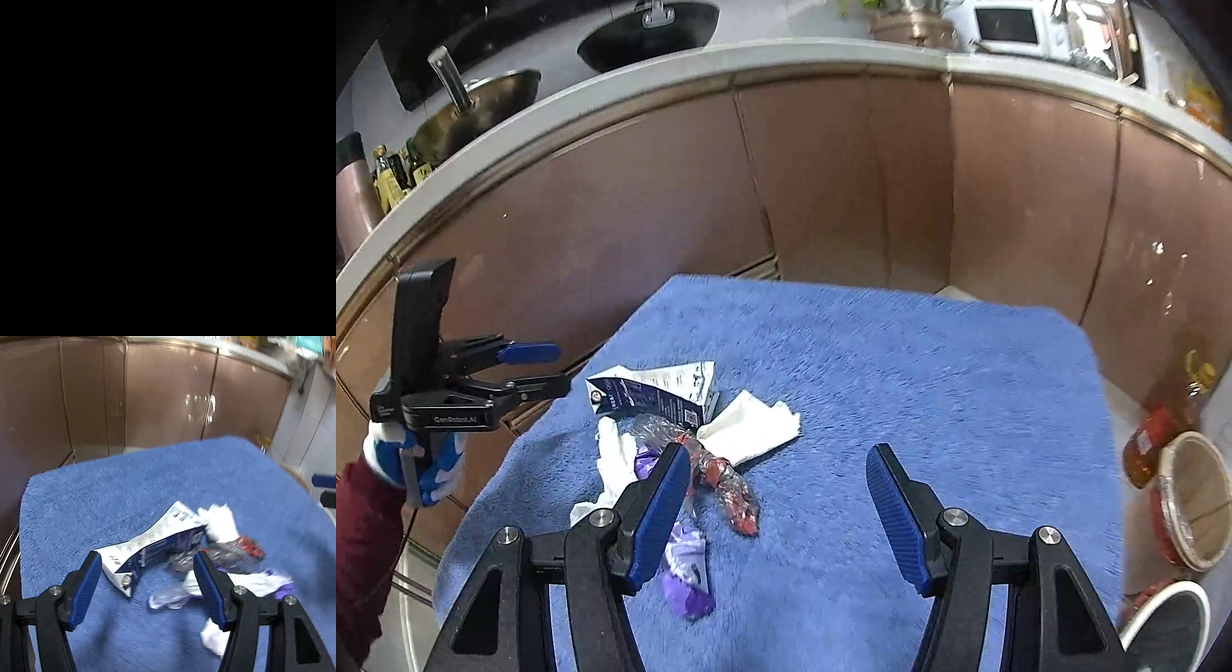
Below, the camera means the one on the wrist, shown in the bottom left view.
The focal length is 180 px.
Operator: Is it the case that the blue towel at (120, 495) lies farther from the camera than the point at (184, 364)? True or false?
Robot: False
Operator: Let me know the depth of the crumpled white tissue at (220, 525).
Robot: Approximately 24.3 cm
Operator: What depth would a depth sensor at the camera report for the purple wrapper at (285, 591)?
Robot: Approximately 17.3 cm
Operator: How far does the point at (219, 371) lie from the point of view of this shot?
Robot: Approximately 70.6 cm
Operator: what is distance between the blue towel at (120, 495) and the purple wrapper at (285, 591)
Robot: Approximately 26.7 cm
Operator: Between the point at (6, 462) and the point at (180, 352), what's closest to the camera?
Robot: The point at (6, 462)
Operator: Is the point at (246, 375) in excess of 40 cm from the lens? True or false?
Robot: True
